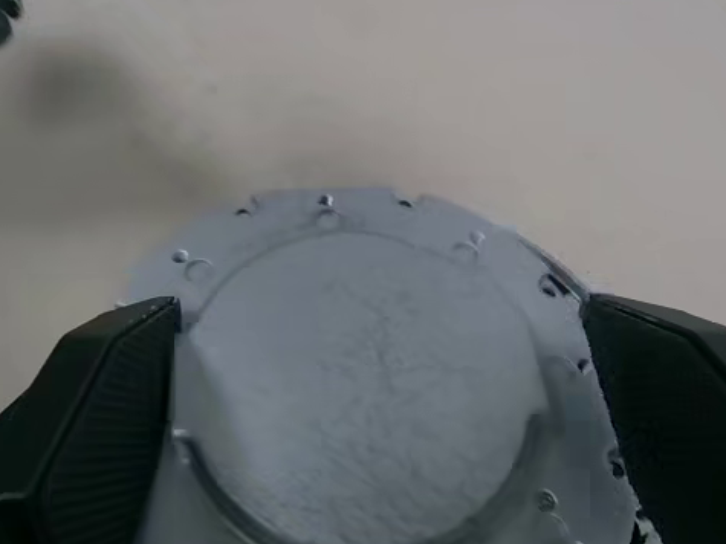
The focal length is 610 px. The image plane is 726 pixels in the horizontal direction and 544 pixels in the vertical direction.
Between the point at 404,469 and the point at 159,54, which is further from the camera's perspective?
the point at 159,54

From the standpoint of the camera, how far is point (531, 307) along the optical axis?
0.351 feet

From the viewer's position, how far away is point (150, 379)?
0.084 meters

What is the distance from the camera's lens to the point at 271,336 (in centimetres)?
9.7

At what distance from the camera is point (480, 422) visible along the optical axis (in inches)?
3.61

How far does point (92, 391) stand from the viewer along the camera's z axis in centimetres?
6.5

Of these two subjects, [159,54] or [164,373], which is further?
[159,54]

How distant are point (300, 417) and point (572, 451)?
0.040 meters

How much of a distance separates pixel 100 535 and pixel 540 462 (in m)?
0.060

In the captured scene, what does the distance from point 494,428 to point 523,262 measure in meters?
0.035

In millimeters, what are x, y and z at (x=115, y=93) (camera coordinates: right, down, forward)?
(-69, -50, 163)

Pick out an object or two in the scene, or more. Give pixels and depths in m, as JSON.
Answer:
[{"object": "pale grey lid", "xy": [369, 387], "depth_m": 0.093}]

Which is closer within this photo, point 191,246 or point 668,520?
point 668,520

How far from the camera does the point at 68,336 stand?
7.5 cm

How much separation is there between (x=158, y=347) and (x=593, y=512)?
0.216 feet

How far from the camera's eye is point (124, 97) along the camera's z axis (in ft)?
0.535

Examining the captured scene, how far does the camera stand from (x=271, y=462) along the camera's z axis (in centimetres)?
8.5

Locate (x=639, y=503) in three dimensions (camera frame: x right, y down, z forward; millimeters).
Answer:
(39, 32, 89)
